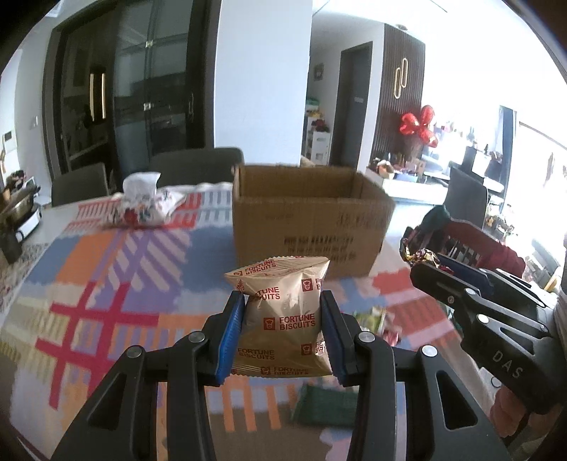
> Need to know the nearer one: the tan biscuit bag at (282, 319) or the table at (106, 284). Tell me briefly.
Pretty sure it's the tan biscuit bag.
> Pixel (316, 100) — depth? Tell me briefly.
3.50 metres from the camera.
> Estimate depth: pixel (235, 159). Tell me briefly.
Its depth is about 0.72 metres.
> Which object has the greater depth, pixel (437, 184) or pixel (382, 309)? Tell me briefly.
Pixel (437, 184) is the more distant one.
